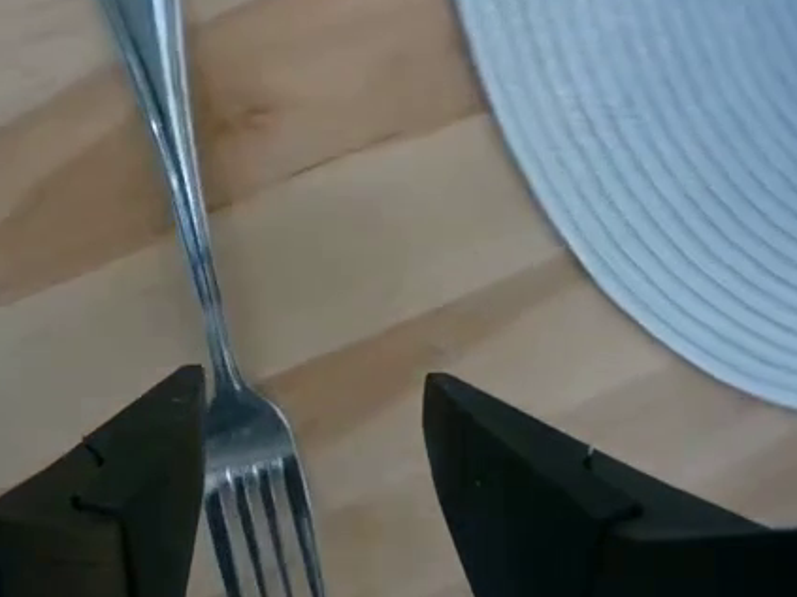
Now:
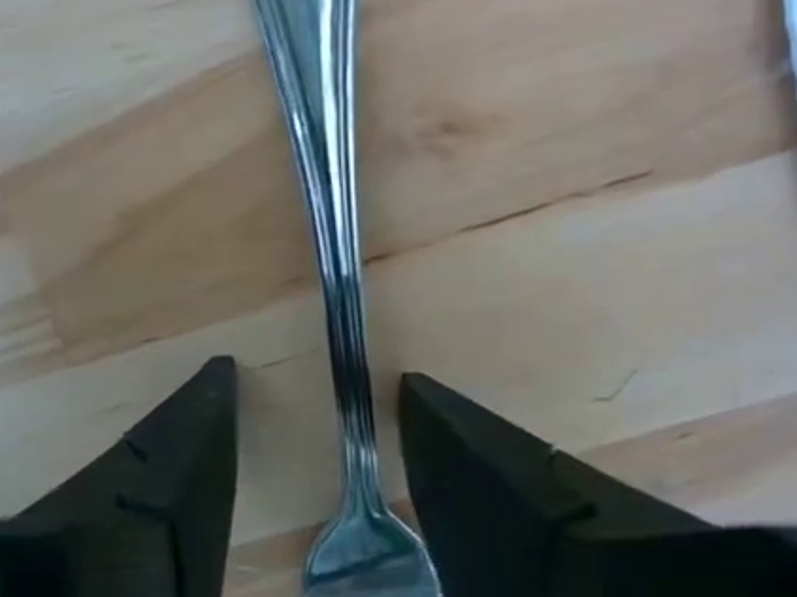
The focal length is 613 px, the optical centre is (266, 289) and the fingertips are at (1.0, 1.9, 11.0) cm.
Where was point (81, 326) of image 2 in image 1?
[7, 275]
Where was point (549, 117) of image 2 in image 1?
[325, 100]
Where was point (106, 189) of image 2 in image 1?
[13, 171]
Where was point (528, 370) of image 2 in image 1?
[334, 277]
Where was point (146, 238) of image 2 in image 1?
[47, 205]
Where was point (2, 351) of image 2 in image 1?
out of view
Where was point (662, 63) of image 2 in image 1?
[394, 60]
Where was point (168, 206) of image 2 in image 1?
[62, 181]
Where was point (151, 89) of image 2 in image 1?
[40, 95]
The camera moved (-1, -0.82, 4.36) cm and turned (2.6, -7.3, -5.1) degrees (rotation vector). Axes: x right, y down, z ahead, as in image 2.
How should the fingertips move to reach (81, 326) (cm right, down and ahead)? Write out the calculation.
Same point in image 1: (7, 275)
Lens distortion: small
With the camera's turn undone = (7, 275) rotated by (-2.6, 7.3, 5.1) degrees = (96, 284)
Parallax in y = 284 - 326 = -42 px
Pixels from centre = 284 - 289 = -5 px
Depth = (focal length * move down - pixels from centre * move ahead) / parallax = (613 * (-0.82) - (-5) * 4.36) / (-42) = (-502.66 - (-21.8)) / (-42) = -480.86 / (-42) = 11.4 cm
Right of the camera = (x - centre x) * depth / focal length = (81 - 266) * 11.4 / 613 = -3.4 cm
Down from the camera = (y - centre y) * depth / focal length = (326 - 289) * 11.4 / 613 = 0.7 cm
Offset = (right, down, depth) - fingertips = (-3.4, 0.7, 11.4) - (1.0, 1.9, 11.0) = (-4.4, -1.2, 0.4) cm
Between the fingers? maybe
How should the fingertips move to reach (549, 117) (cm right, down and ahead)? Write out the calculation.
Same point in image 1: (325, 100)
Lens distortion: small
With the camera's turn undone = (325, 100) rotated by (-2.6, 7.3, 5.1) degrees = (420, 136)
Parallax in x = 420 - 549 = -129 px
Pixels from centre = 420 - 266 = 154 px
Depth = (focal length * move right - pixels from centre * move ahead) / parallax = (613 * (-1) - 154 * 4.36) / (-129) = (-613 - 671.44) / (-129) = -1284.44 / (-129) = 10.0 cm
Right of the camera = (x - centre x) * depth / focal length = (549 - 266) * 10.0 / 613 = 4.6 cm
Down from the camera = (y - centre y) * depth / focal length = (117 - 289) * 10.0 / 613 = -2.8 cm
Offset = (right, down, depth) - fingertips = (4.6, -2.8, 10.0) - (1.0, 1.9, 11.0) = (3.6, -4.7, -1.0) cm
Between the fingers? no
